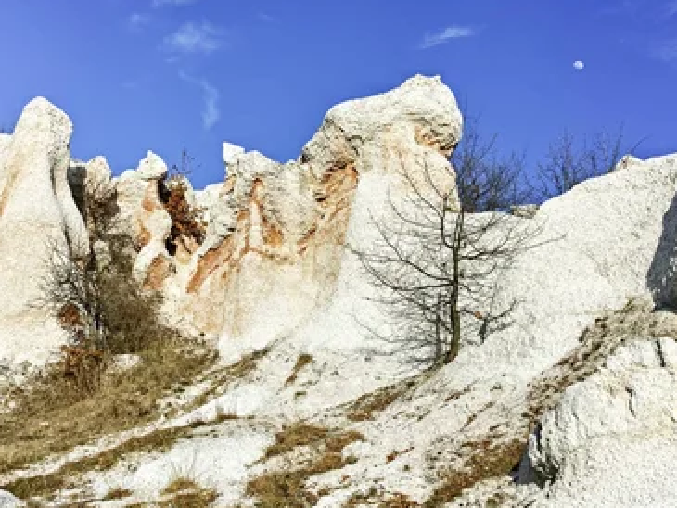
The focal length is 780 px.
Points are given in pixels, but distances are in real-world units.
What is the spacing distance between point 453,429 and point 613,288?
15.0 ft

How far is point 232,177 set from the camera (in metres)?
30.5

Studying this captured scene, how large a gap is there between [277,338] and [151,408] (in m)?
4.84

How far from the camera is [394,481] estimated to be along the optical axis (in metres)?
11.3

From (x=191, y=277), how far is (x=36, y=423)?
370 inches

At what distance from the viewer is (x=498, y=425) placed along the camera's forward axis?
12.5m

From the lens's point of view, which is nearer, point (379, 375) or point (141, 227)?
point (379, 375)

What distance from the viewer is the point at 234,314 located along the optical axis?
2522 cm

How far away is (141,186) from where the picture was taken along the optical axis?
3458 cm

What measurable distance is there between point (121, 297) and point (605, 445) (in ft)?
69.1

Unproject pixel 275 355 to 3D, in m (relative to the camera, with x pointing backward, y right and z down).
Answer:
(-21.81, -1.76, 2.82)

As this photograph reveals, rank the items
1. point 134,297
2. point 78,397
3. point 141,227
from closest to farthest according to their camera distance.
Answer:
point 78,397 < point 134,297 < point 141,227

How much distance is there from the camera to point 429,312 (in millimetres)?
20205

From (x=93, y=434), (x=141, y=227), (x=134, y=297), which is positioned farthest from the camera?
(x=141, y=227)

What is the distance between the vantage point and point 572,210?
17912 millimetres

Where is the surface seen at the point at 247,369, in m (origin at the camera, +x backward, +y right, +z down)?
(-21.92, -2.56, 3.26)

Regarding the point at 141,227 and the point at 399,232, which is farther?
the point at 141,227

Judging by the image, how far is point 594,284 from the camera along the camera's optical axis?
1550 cm

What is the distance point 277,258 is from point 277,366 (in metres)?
5.26

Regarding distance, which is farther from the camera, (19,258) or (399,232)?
(19,258)

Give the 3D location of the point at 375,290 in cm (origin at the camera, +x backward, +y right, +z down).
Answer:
(-2154, 101, 99)

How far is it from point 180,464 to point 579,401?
7.43 m

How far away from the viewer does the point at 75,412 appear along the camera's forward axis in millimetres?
20741
